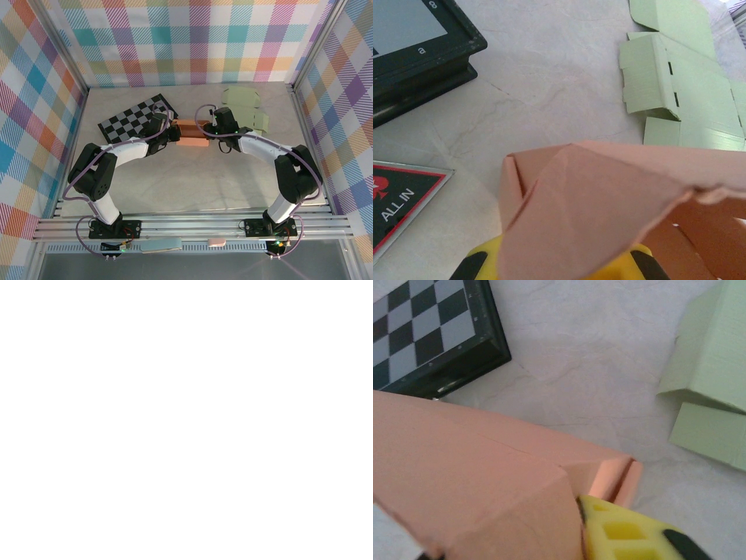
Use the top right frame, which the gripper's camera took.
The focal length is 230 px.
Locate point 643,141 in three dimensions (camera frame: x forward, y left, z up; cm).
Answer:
(25.9, -9.9, -0.1)

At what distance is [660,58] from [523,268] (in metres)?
0.274

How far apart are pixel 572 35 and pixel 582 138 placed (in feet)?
0.404

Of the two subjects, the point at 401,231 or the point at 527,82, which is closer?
the point at 401,231

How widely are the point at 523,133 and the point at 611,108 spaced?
0.363 ft

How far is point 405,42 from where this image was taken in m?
0.130

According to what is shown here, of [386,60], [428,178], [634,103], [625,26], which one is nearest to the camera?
[386,60]

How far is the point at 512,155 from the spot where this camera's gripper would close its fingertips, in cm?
9.4

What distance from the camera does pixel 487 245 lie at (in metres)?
0.067

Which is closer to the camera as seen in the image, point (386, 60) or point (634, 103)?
point (386, 60)

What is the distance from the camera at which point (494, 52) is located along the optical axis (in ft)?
0.668

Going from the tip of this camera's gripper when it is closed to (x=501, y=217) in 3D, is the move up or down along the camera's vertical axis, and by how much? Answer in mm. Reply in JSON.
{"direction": "down", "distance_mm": 19}

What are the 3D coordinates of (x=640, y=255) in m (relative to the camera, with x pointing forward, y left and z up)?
(0.061, -0.023, -0.031)

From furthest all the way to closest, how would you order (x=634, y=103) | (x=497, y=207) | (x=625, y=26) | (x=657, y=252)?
(x=625, y=26)
(x=634, y=103)
(x=657, y=252)
(x=497, y=207)

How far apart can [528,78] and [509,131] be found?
5.6 cm

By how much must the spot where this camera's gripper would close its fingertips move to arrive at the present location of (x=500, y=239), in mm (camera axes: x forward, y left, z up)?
(-23, 18, 5)

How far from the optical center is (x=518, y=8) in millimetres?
232

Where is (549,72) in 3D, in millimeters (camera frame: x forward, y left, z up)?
(227, 7, 67)

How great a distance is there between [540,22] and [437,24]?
0.127m

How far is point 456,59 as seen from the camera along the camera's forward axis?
14.4 cm

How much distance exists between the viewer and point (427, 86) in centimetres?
15.6

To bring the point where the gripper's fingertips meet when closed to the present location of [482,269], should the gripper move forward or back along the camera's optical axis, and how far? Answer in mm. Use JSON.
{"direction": "back", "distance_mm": 37}

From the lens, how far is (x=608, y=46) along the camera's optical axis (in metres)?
0.284

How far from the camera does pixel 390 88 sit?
123 mm

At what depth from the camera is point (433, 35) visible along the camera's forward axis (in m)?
0.139

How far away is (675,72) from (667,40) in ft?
0.185

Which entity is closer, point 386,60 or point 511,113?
point 386,60
